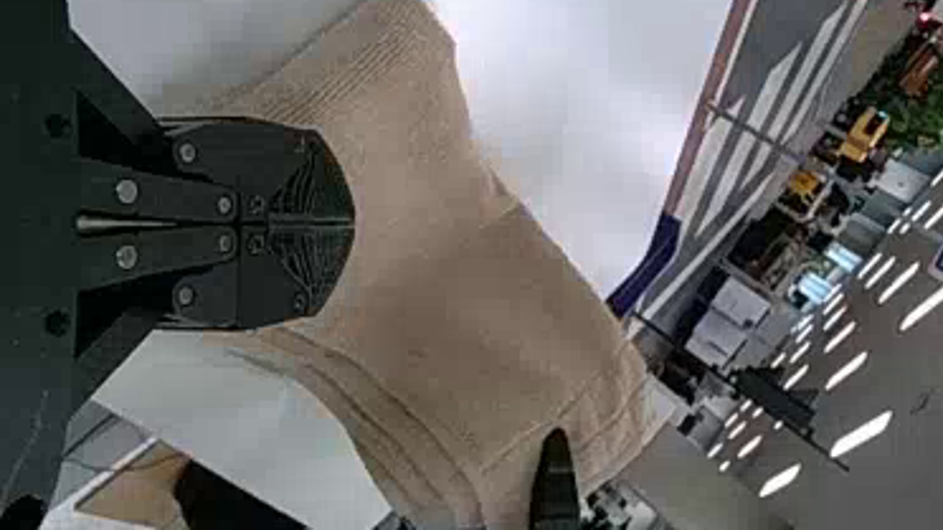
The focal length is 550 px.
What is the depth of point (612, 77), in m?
0.45
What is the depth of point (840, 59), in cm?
598.2
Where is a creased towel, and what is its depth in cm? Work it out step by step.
Location: (460, 353)
Edge pixels: (272, 365), (527, 214)
Apparent size = √((527 - 272)² + (365 - 214)²) = 296 px
True size ≈ 18.0 cm
Distance from the camera = focal length · true size / apparent size = 550 · 18.0 / 296 = 33.4 cm
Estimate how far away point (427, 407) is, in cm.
30.8
